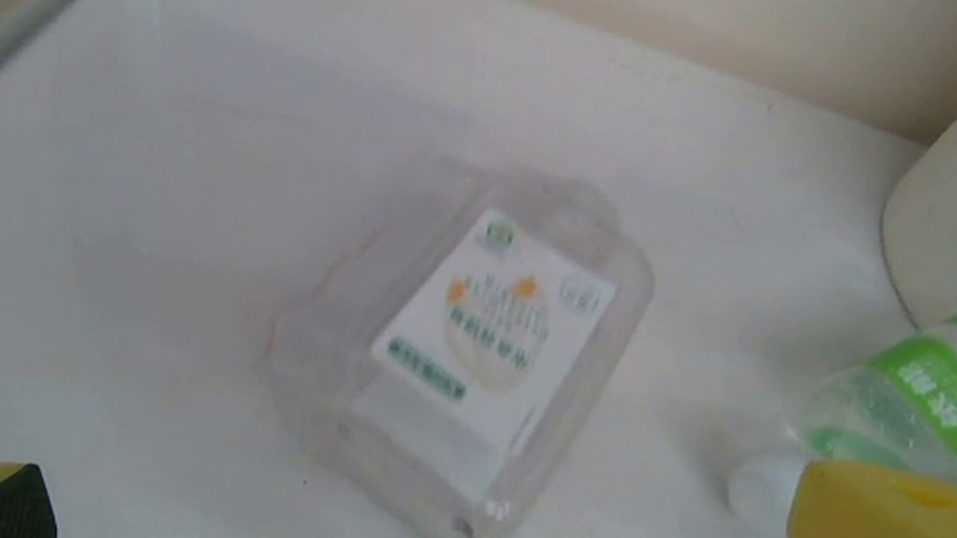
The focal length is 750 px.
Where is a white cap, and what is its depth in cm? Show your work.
Location: (760, 487)
Opposite edges: (752, 525), (776, 451)
Size in pixels = √((776 − 752)² + (525 − 451)²) = 78 px
Real size ≈ 2.9 cm
Depth = focal length × real size / size in pixels = 750 × 2.9 / 78 = 27.9 cm
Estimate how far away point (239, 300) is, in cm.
31.2
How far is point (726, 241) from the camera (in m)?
0.387
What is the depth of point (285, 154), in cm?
36.7
